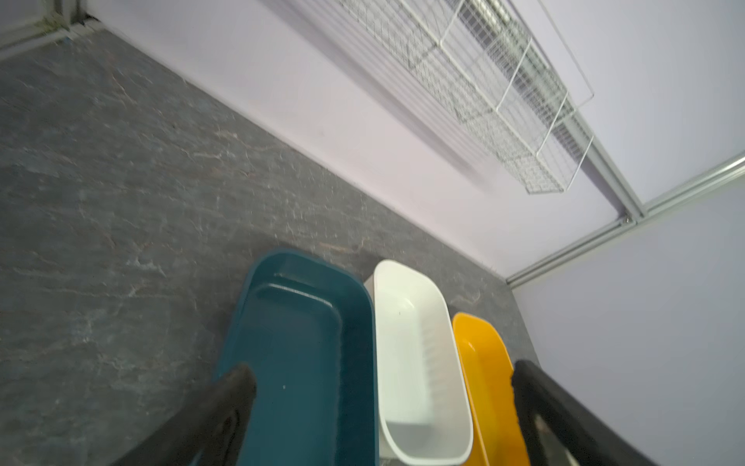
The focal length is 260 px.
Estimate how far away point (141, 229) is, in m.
0.29
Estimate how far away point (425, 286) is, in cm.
47.7
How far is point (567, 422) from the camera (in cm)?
6.4
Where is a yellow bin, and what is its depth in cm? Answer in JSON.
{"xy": [482, 352], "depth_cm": 54.0}
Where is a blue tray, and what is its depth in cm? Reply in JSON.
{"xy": [301, 332], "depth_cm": 33.4}
